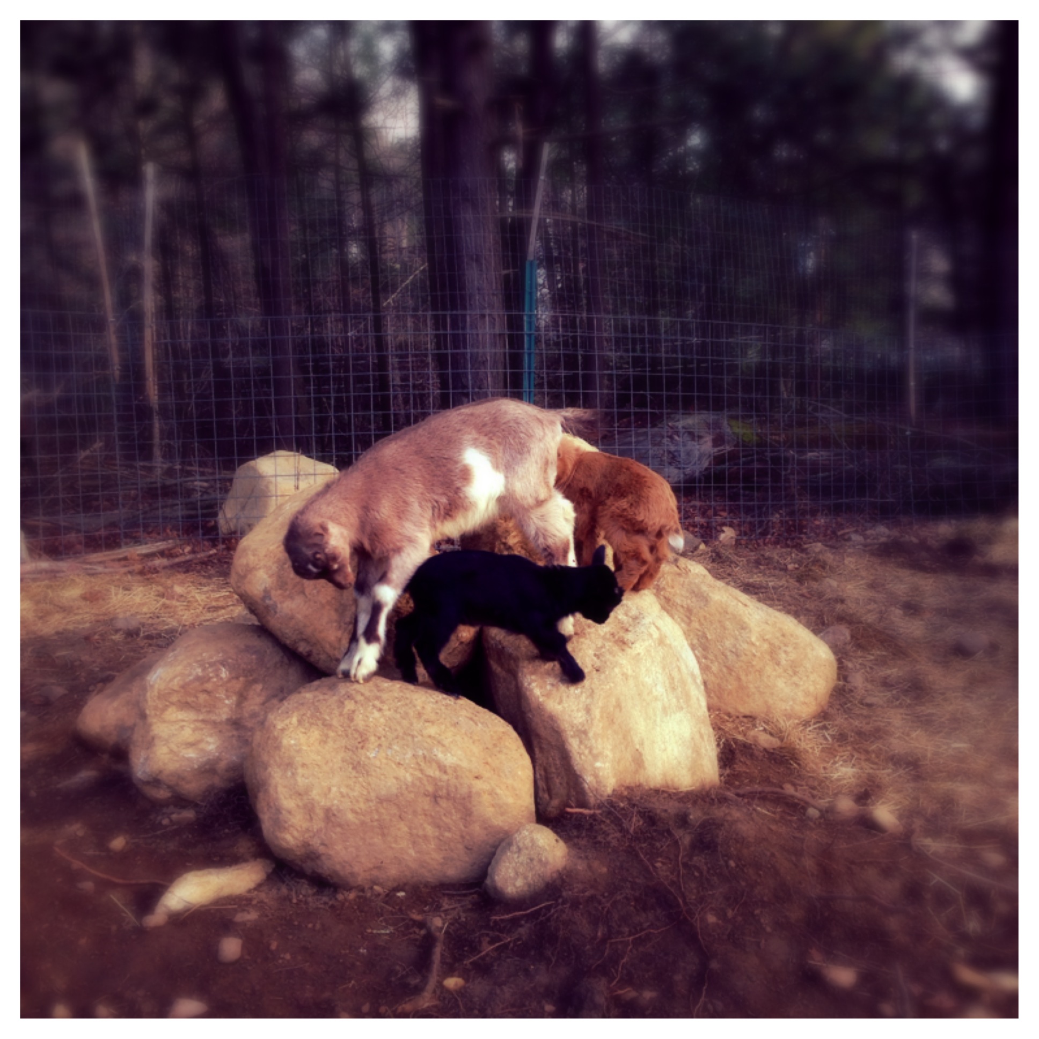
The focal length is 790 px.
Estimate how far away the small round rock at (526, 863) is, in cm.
268.6
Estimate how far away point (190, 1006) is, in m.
2.301
